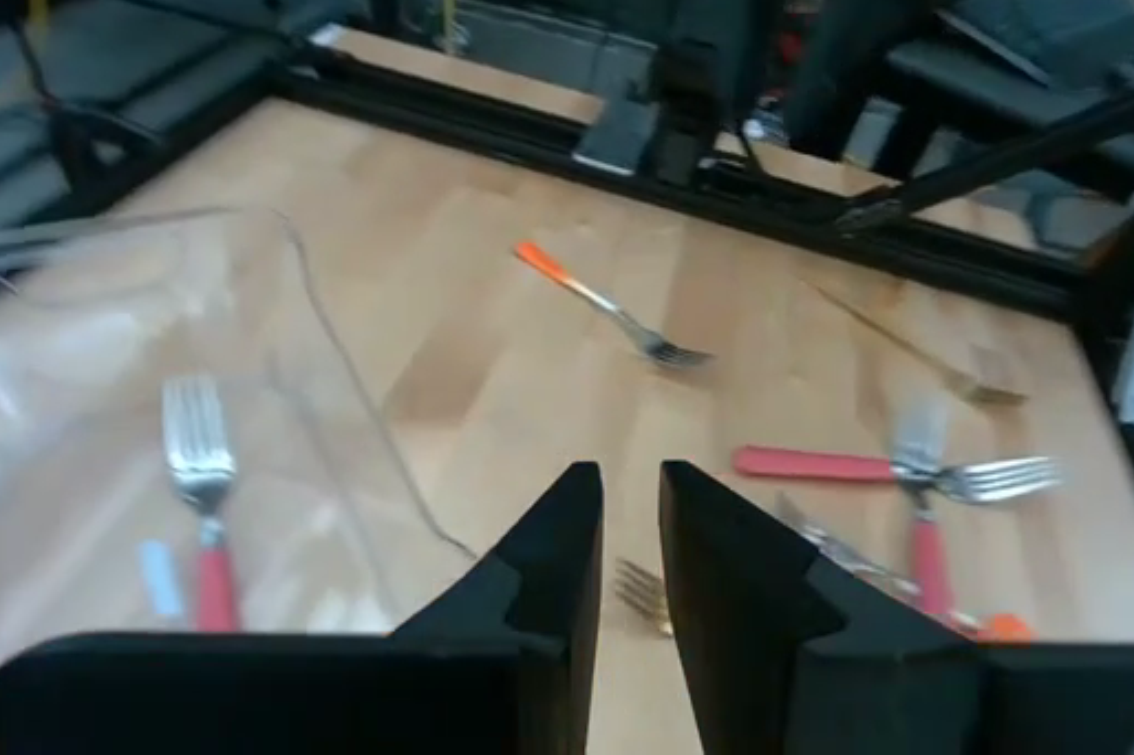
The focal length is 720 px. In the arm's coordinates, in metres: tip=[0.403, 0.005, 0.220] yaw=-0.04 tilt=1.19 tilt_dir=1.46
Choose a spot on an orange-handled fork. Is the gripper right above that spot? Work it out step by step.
Orange-handled fork: pixel (678, 358)
Going straight down, the gripper lands: below the picture
Error right in the picture ≈ 0.106 m
Error up in the picture ≈ 0.286 m
Picture right, in the arm's axes = (cos(yaw), sin(yaw)) = (cos(-0.04), sin(-0.04)) = (0.999, -0.040)
Picture up, in the arm's axes = (-sin(yaw), cos(yaw)) = (0.040, 0.999)
Move = error right × picture right + error up × picture up = 0.106 × (0.999, -0.040) + 0.286 × (0.040, 0.999) = (0.117, 0.281) m
New position = tip + move = (0.403, 0.005) + (0.117, 0.281) = (0.520, 0.286) m
Distance to move = √(0.117² + 0.281²) = 0.304 m
Lined up (within 0.02 m)? 0.304 ≥ 0.02, so no
